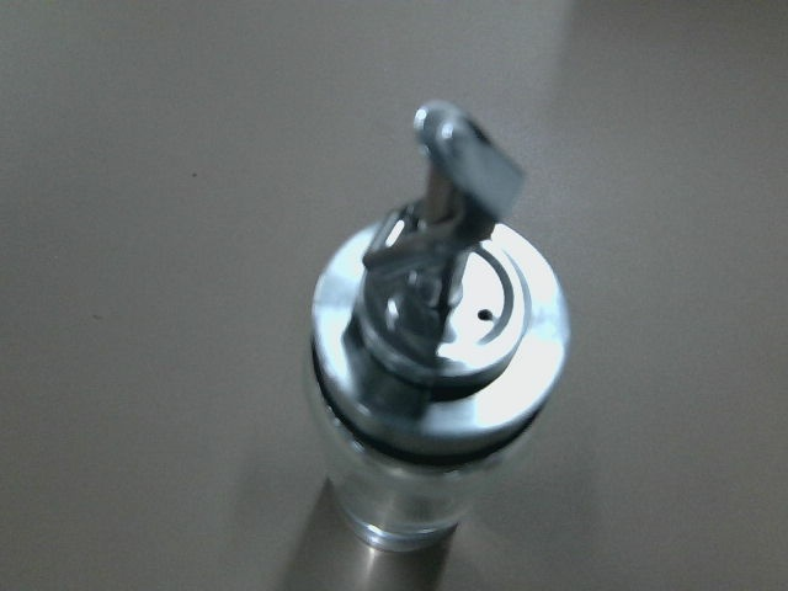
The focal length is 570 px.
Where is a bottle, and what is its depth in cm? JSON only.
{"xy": [441, 323], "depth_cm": 10.3}
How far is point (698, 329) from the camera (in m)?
0.292
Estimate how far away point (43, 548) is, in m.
0.237
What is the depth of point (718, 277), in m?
0.307
